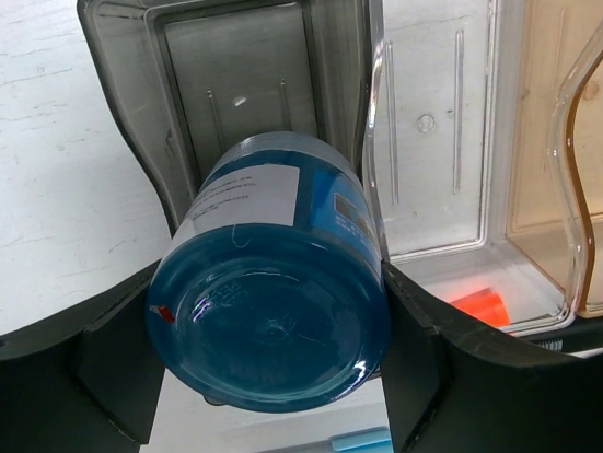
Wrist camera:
Q1. Depth estimate for the point at (51, 329), please.
A1. Approximately 7.7 centimeters

Q2. Depth difference? the point at (531, 228) vs. the point at (241, 376).
A2. Approximately 13.6 centimeters

Q3. Camera-to-point at (21, 255) range?
A3. Approximately 21.0 centimeters

Q4. Say whether the point at (564, 14) is located less than 30 centimeters from the camera that shot this. (Y/N)
A4. Y

Q5. i need the depth for the point at (118, 202)
A5. Approximately 20.4 centimeters

Q6. Need depth of the point at (91, 101) from the camera.
A6. Approximately 18.2 centimeters

